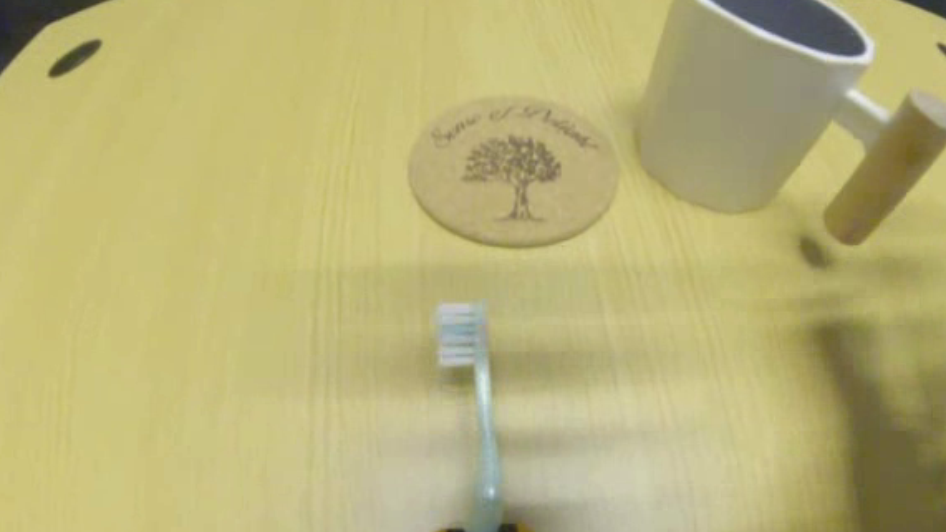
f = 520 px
In a selfie-style mirrored version of this photo, is the white cup on the right side?
[A] yes [B] no
[B] no
If this photo were rotated a quarter turn clockwise, which part would the white cup end up in, bottom or top?
[A] top [B] bottom
[B] bottom
